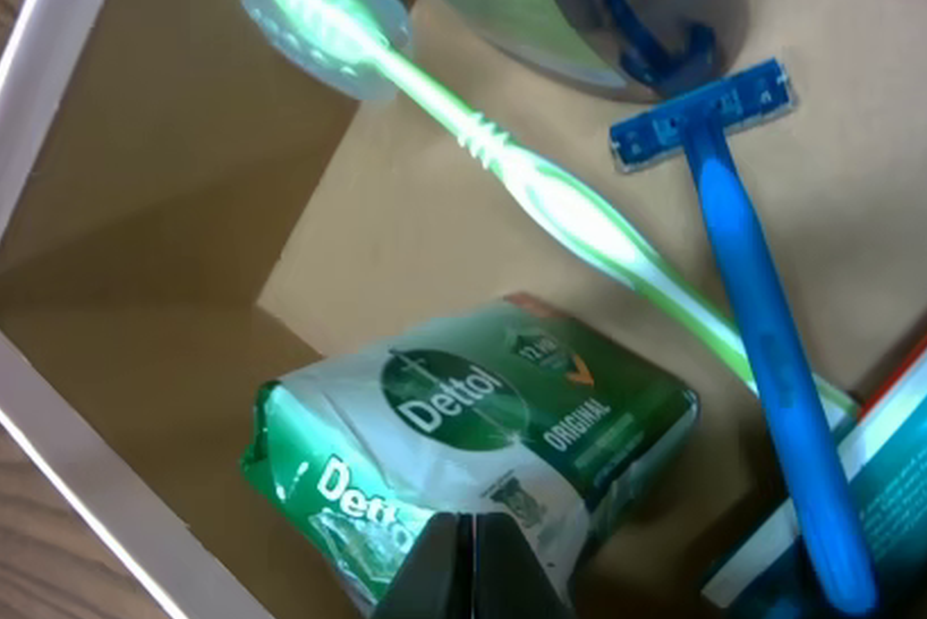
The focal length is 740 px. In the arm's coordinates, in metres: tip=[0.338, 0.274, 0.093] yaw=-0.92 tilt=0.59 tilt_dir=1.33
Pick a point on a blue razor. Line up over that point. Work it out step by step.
Blue razor: at (690, 123)
Spot straight below the gripper: (517, 511)
Error right in the picture: about 0.018 m
Error up in the picture: about 0.075 m
Picture right, in the arm's axes = (cos(yaw), sin(yaw)) = (cos(-0.92), sin(-0.92)) = (0.606, -0.796)
Picture up, in the arm's axes = (-sin(yaw), cos(yaw)) = (0.796, 0.606)
Move = error right * picture right + error up * picture up = 0.018 * (0.606, -0.796) + 0.075 * (0.796, 0.606) = (0.071, 0.031) m
Goal = tip + move = (0.338, 0.274) + (0.071, 0.031) = (0.409, 0.305) m
Distance to move = sqrt(0.071^2 + 0.031^2) = 0.077 m
Lined up before the move (within 0.02 m)? 0.077 >= 0.02, so no
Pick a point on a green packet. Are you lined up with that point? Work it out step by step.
Green packet: at (495, 413)
Spot straight below the gripper: (517, 511)
Error right in the picture: about -0.007 m
Error up in the picture: about 0.014 m
Picture right, in the arm's axes = (cos(yaw), sin(yaw)) = (cos(-0.92), sin(-0.92)) = (0.606, -0.796)
Picture up, in the arm's axes = (-sin(yaw), cos(yaw)) = (0.796, 0.606)
Move = error right * picture right + error up * picture up = -0.007 * (0.606, -0.796) + 0.014 * (0.796, 0.606) = (0.007, 0.014) m
Goal = tip + move = (0.338, 0.274) + (0.007, 0.014) = (0.345, 0.288) m
Distance to move = sqrt(0.007^2 + 0.014^2) = 0.016 m
Lined up (within 0.02 m)? 0.016 < 0.02, so yes
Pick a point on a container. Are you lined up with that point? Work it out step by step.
Container: at (198, 221)
Spot straight below the gripper: (517, 511)
Error right in the picture: about -0.102 m
Error up in the picture: about 0.054 m
Picture right, in the arm's axes = (cos(yaw), sin(yaw)) = (cos(-0.92), sin(-0.92)) = (0.606, -0.796)
Picture up, in the arm's axes = (-sin(yaw), cos(yaw)) = (0.796, 0.606)
Move = error right * picture right + error up * picture up = -0.102 * (0.606, -0.796) + 0.054 * (0.796, 0.606) = (-0.019, 0.114) m
Goal = tip + move = (0.338, 0.274) + (-0.019, 0.114) = (0.319, 0.388) m
Distance to move = sqrt((-0.019)^2 + 0.114^2) = 0.116 m
Lined up (within 0.02 m)? 0.116 >= 0.02, so no
